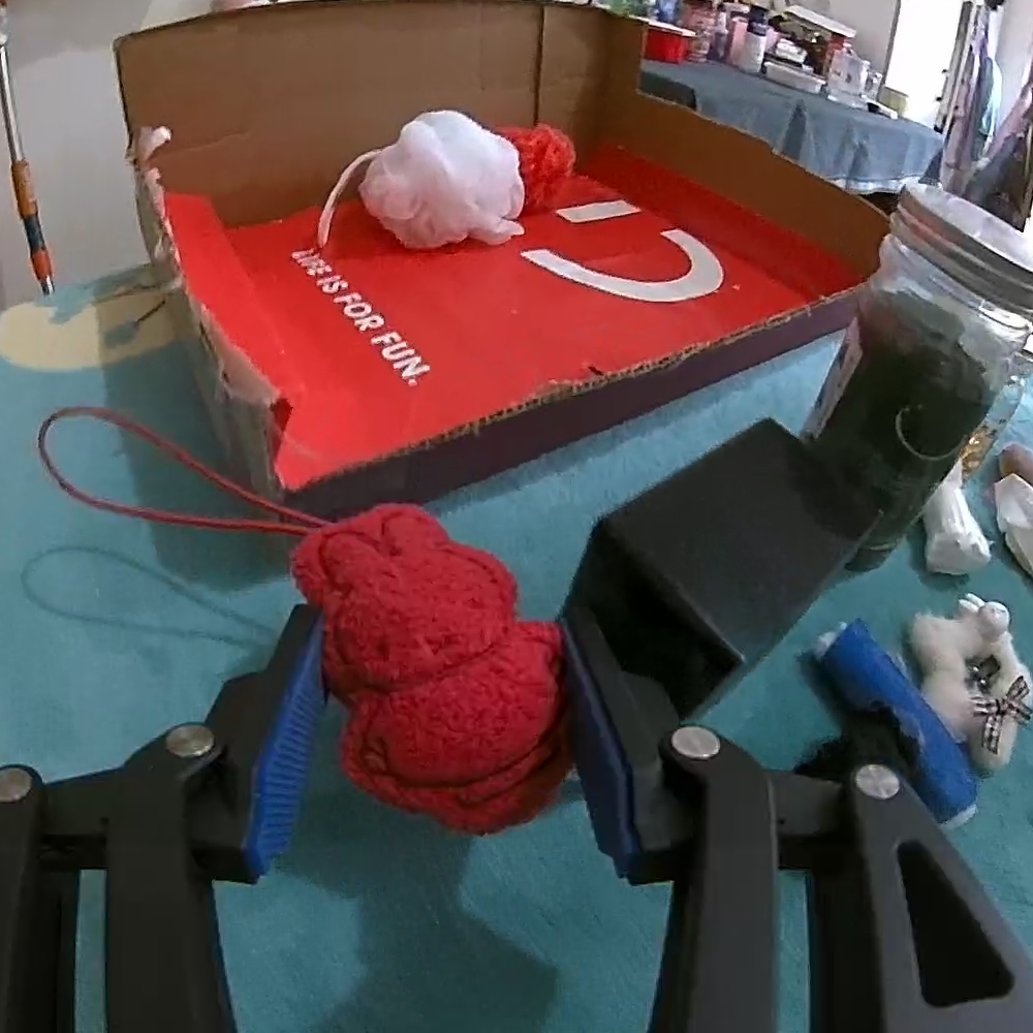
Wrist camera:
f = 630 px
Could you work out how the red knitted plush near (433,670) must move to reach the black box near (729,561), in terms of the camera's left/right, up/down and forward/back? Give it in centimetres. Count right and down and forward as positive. (+5.8, -1.5, +1.5)
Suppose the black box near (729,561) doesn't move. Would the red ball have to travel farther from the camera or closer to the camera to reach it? closer
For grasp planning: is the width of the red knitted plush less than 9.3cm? yes
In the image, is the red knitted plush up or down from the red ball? down
